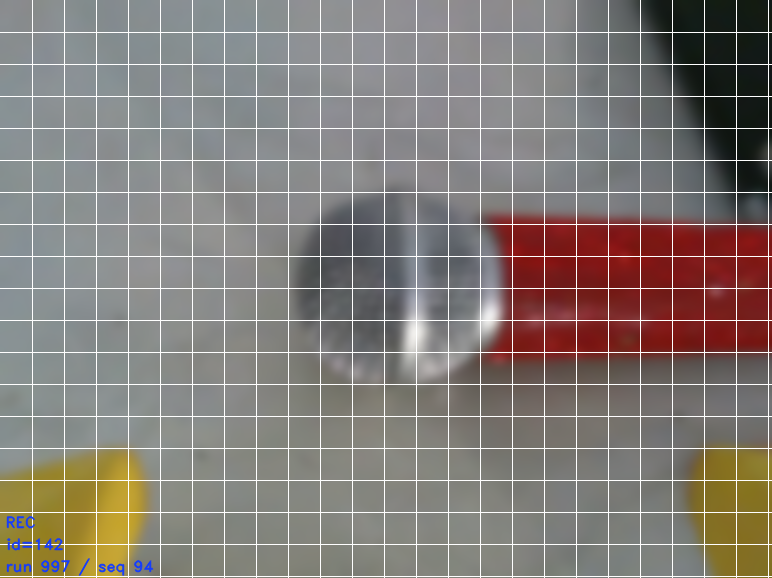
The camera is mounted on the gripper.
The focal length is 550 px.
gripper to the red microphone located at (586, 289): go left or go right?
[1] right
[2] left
[1] right
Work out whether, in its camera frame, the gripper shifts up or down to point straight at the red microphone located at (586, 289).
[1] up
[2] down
[1] up
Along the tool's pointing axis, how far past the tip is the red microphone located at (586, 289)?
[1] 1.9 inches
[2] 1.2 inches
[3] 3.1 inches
[1] 1.9 inches
